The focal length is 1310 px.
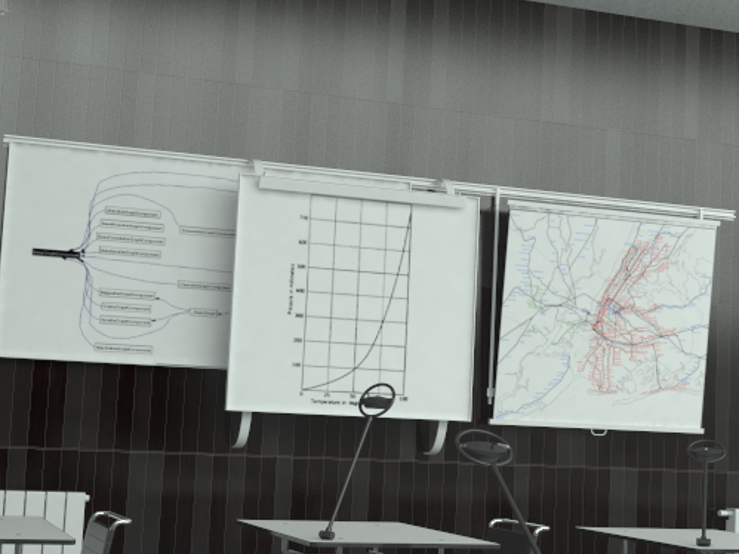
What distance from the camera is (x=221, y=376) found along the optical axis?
605cm

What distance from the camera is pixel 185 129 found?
241 inches

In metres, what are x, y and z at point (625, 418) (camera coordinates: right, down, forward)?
(1.29, 0.72, 6.69)

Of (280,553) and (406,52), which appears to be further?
(406,52)

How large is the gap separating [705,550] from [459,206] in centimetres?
217

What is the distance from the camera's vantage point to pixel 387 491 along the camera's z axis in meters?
6.28

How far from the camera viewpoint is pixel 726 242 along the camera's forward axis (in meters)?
7.09

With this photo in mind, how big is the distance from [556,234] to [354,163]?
1.06 meters

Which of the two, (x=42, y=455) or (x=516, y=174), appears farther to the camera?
(x=516, y=174)

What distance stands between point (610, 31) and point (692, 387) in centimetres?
191

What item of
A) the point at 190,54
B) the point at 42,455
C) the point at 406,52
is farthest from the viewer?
the point at 406,52

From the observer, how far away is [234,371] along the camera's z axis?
5.84m

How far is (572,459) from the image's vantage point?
6.64 m

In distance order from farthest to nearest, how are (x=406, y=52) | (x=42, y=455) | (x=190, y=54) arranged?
1. (x=406, y=52)
2. (x=190, y=54)
3. (x=42, y=455)

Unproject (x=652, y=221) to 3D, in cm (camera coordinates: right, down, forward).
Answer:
(143, -28, 675)

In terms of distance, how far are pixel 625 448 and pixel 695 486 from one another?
1.49 feet

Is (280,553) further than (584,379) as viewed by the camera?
No

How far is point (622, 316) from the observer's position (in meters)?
6.68

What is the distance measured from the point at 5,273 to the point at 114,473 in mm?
1016

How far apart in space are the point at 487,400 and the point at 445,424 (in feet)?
1.20

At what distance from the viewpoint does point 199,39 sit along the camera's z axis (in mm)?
6215

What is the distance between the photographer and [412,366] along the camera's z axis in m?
6.14

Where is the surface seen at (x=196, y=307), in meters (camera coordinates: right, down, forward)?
(-0.80, 0.14, 6.00)
